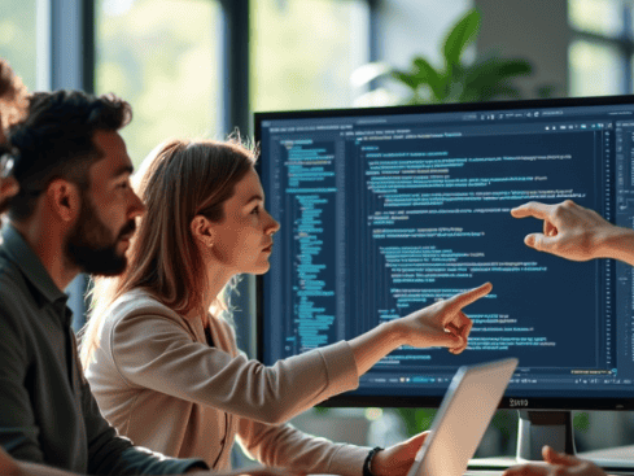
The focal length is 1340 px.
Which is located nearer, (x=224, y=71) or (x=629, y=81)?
(x=224, y=71)

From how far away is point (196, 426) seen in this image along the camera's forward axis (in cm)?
239

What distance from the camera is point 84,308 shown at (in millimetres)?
4851

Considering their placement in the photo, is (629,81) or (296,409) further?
(629,81)

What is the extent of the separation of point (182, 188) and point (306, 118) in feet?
0.84

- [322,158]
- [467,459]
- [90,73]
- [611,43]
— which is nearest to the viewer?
[467,459]

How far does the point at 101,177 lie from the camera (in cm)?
208

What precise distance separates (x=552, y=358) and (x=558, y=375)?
0.03 meters

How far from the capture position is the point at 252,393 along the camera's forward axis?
219 cm

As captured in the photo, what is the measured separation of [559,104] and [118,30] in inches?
129

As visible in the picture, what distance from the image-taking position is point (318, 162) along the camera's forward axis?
2.41m

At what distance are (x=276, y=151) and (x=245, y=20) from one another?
348cm

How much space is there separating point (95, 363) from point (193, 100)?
3.40m

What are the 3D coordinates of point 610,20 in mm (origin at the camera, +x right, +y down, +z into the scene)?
(1917, -1427, 8692)

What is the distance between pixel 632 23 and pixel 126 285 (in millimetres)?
7111

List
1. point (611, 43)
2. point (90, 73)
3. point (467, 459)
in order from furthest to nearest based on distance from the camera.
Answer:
point (611, 43)
point (90, 73)
point (467, 459)

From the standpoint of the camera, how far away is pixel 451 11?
628 centimetres

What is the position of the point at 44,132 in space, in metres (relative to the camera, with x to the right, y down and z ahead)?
(-0.41, -0.16, 2.06)

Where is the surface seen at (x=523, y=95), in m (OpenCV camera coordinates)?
(0.95, -0.66, 6.15)

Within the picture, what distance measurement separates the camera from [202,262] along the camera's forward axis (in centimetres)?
244

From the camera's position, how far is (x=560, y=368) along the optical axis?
2.23 m

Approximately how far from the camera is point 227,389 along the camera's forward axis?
2.20 metres

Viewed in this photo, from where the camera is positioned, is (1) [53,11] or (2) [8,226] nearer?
(2) [8,226]
